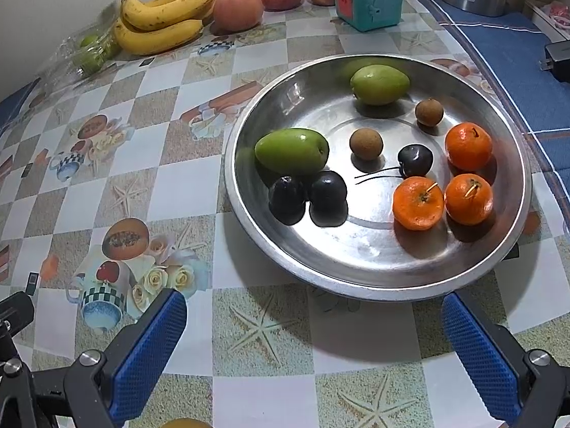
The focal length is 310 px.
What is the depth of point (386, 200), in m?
0.232
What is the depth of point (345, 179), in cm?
24.4
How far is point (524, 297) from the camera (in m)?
0.178
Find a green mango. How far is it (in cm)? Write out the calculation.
Pixel: (286, 150)
Edge pixels: (254, 151), (328, 151)
Apparent size = 328 - 254 = 74 px
True size ≈ 5.6 cm
Distance from the camera = focal length * true size / apparent size = 310 * 5.6 / 74 = 23.5 cm
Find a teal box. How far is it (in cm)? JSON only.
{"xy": [371, 1], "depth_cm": 32.3}
